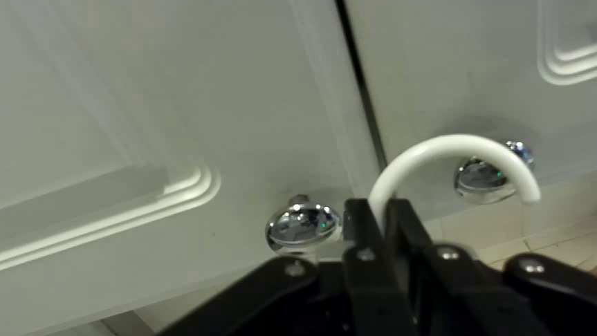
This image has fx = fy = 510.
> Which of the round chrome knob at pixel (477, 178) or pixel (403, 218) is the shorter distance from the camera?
Pixel (403, 218)
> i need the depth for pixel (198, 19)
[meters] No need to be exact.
Around 0.16 m
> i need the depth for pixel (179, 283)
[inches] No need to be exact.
Around 9 in
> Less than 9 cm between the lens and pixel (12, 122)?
Nope
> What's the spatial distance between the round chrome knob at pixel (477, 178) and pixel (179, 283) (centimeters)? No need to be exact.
Around 14 cm
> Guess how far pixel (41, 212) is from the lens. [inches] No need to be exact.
Around 8 in
